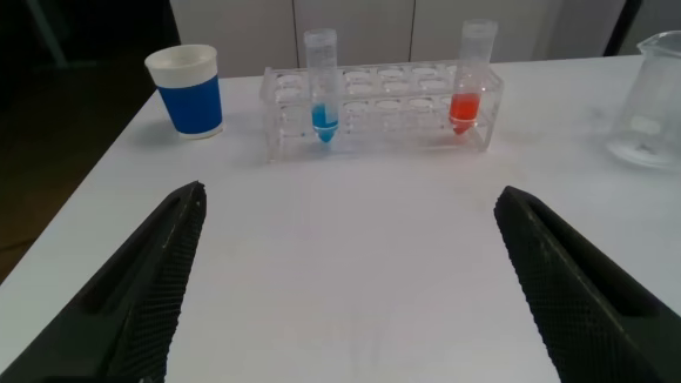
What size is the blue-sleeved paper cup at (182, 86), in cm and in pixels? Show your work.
Physical span ≈ 10.6 cm
Edge pixels: (179, 46), (187, 138)
Span in the image = √((187 − 179)² + (138 − 46)²) = 92 px
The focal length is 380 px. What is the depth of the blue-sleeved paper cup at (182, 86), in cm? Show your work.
Distance from the camera = focal length × physical span / span in the image = 380 × 10.6 / 92 = 43.8 cm
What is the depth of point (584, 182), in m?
0.358
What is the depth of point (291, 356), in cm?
24.4
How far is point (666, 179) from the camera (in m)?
0.356
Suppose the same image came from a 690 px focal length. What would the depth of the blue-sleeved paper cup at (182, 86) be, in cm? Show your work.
Distance from the camera = focal length × physical span / span in the image = 690 × 10.6 / 92 = 79.5 cm
